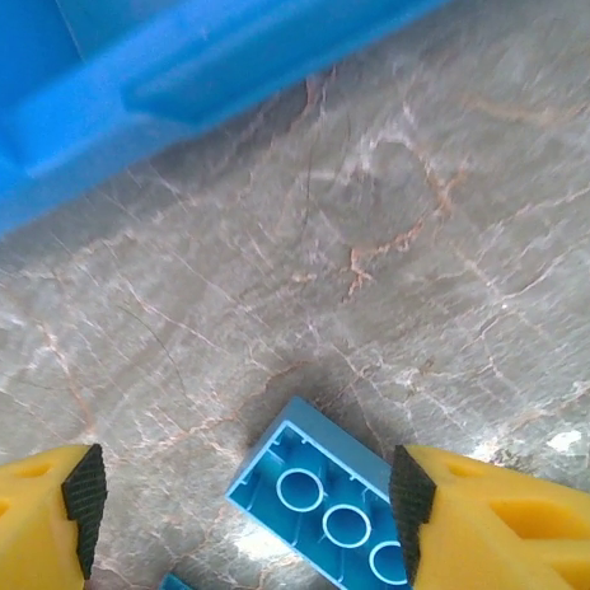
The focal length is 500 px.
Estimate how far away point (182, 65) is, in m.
0.097
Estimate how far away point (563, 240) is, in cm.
13.5
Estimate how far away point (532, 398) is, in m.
0.142
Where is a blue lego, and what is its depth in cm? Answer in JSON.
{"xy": [309, 482], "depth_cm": 14.5}
